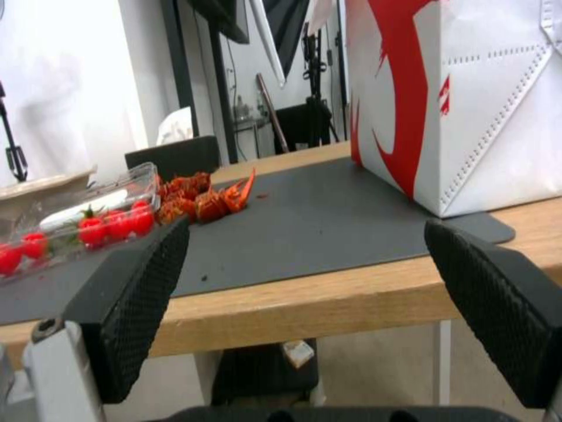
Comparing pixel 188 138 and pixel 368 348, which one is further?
pixel 368 348

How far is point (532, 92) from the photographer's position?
0.727 ft

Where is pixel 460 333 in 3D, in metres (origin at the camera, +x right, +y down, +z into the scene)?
(0.790, 0.404, 1.245)

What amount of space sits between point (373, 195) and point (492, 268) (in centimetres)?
25.6

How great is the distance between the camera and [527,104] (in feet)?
0.731

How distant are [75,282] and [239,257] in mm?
178

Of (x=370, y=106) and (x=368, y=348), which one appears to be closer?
(x=370, y=106)

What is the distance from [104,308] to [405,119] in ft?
0.886

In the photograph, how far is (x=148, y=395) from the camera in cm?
112.6

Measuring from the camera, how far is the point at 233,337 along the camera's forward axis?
0.637 feet

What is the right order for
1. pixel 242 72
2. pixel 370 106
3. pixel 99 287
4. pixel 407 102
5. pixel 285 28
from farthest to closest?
pixel 242 72 > pixel 285 28 > pixel 370 106 > pixel 407 102 > pixel 99 287

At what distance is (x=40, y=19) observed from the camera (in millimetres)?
797

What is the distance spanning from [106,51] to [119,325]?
3.086ft

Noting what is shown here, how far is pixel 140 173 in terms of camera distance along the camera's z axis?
528 mm

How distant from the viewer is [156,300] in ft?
0.304

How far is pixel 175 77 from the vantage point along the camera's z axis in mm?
937

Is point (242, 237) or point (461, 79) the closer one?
point (461, 79)

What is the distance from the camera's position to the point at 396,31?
0.261 metres

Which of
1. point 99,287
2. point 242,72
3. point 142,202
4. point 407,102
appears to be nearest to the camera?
point 99,287

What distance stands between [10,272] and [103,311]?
1.258 feet

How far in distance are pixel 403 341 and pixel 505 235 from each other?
49.53 inches

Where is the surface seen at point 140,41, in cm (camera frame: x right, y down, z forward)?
(-43.4, -39.2, 85.6)

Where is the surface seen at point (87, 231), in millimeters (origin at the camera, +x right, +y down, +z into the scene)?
(-247, 19, 356)
